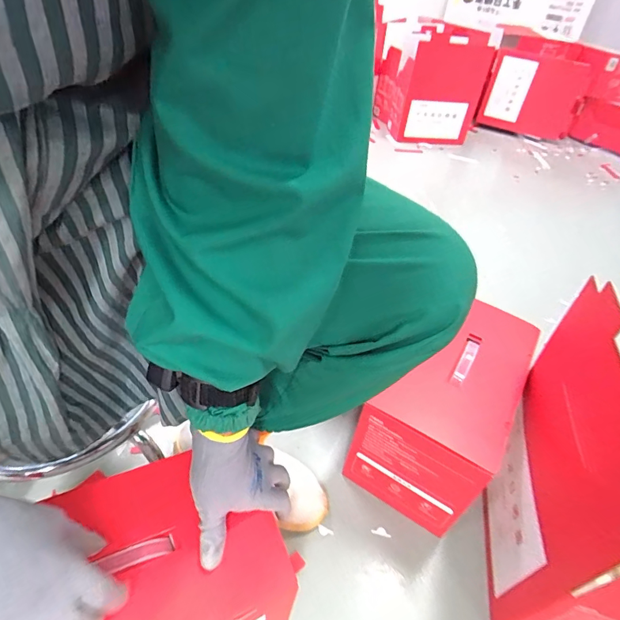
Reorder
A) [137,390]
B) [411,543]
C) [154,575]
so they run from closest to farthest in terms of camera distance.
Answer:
[154,575]
[137,390]
[411,543]

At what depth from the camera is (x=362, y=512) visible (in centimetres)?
64.0

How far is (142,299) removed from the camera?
32.1 cm

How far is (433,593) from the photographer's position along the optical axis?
573mm

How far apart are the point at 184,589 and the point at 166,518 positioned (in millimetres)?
67

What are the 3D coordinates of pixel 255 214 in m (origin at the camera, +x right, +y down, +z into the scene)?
(-0.035, -0.061, 0.266)

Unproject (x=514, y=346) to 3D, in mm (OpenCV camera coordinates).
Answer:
(324, 57, 661)

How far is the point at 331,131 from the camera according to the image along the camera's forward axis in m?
0.255

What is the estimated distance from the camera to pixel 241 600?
0.373 m

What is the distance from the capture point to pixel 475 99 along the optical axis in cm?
187.4

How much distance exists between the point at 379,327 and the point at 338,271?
0.059m

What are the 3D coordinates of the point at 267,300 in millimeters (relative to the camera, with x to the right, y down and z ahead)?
(-29, -6, 283)

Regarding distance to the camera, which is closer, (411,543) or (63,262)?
(63,262)

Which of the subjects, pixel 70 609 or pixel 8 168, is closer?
pixel 8 168

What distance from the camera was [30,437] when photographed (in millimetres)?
395

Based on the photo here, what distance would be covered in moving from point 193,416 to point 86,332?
0.144 meters

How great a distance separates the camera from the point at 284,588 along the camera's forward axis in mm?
386

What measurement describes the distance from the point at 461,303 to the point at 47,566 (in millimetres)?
370

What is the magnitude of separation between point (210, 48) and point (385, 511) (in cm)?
64.6

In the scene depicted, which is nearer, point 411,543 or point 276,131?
point 276,131

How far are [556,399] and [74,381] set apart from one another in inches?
22.06

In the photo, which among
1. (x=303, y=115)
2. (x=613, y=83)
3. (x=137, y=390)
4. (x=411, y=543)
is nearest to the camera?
(x=303, y=115)

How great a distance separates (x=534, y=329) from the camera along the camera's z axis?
676 millimetres
